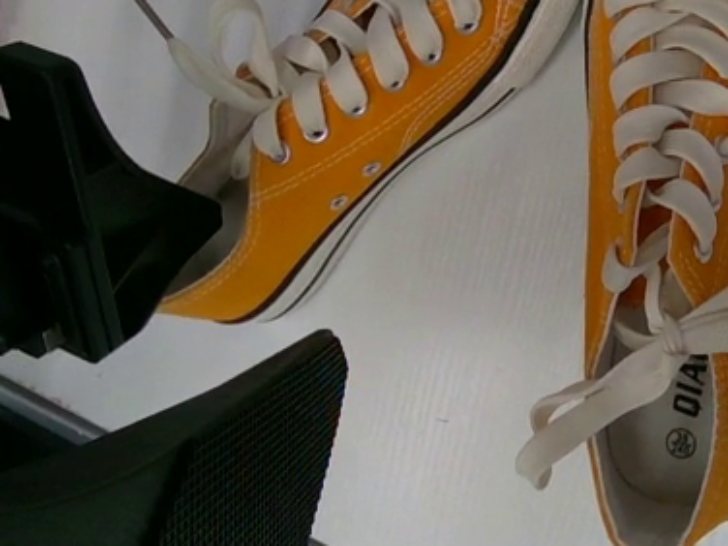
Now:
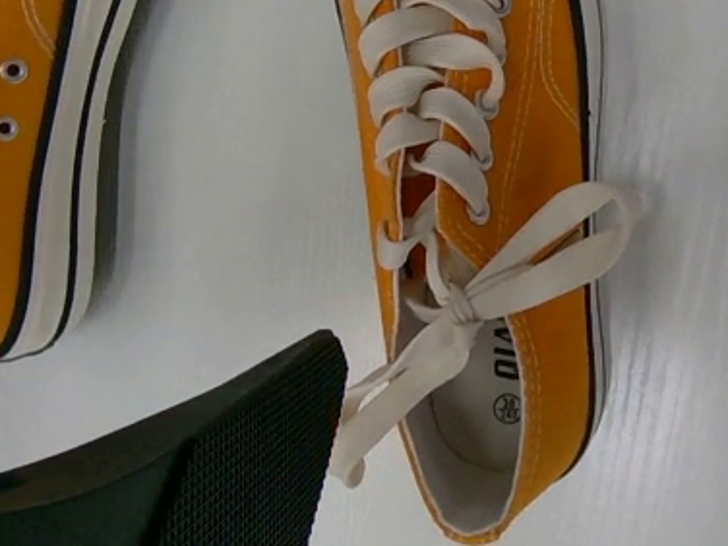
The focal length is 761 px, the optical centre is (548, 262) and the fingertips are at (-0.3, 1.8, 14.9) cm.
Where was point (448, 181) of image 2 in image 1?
[683, 216]
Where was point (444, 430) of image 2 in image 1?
[615, 454]
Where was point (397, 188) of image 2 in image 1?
[635, 216]
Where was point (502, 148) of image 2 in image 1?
out of view
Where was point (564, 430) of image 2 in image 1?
out of view
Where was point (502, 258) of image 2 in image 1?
[722, 298]
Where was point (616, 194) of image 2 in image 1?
out of view
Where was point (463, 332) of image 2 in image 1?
[670, 361]
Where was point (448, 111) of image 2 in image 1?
[690, 151]
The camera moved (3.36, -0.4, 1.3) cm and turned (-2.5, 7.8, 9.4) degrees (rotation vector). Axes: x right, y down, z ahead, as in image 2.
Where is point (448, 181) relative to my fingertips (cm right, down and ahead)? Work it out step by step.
In image 1: (683, 216)
Lens distortion: small
With the camera's turn undone = (683, 216) rotated by (2.5, -7.8, -9.4) degrees = (567, 171)
Shift in x = 567 − 448 = 119 px
Pixels from centre = 567 − 548 = 19 px
Depth = (focal length × move right − pixels from centre × move ahead) ÷ shift = (761 × 3.36 − 19 × 1.3) ÷ 119 = (2556.96 − 24.7) ÷ 119 = 2532.26 ÷ 119 = 21.3 cm
Right of the camera = (x − centre x) × depth ÷ focal length = (448 − 548) × 21.3 ÷ 761 = -2.8 cm
Down from the camera = (y − centre y) × depth ÷ focal length = (181 − 262) × 21.3 ÷ 761 = -2.3 cm
From the fingertips = (right, down, depth) − fingertips = (-2.8, -2.3, 21.3) − (-0.3, 1.8, 14.9) = (-2.5, -4.1, 6.4) cm
Between the fingers? no
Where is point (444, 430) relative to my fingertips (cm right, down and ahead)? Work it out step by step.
In image 1: (615, 454)
Lens distortion: small
With the camera's turn undone = (615, 454) rotated by (2.5, -7.8, -9.4) degrees = (539, 413)
Shift in x = 539 − 444 = 95 px
Pixels from centre = 539 − 548 = -9 px
Depth = (focal length × move right − pixels from centre × move ahead) ÷ shift = (761 × 3.36 − (-9) × 1.3) ÷ 95 = (2556.96 − (-11.7)) ÷ 95 = 2568.66 ÷ 95 = 27.0 cm
Right of the camera = (x − centre x) × depth ÷ focal length = (444 − 548) × 27.0 ÷ 761 = -3.7 cm
Down from the camera = (y − centre y) × depth ÷ focal length = (430 − 262) × 27.0 ÷ 761 = 6.0 cm
From the fingertips = (right, down, depth) − fingertips = (-3.7, 6.0, 27.0) − (-0.3, 1.8, 14.9) = (-3.4, 4.2, 12.1) cm
Between the fingers? no
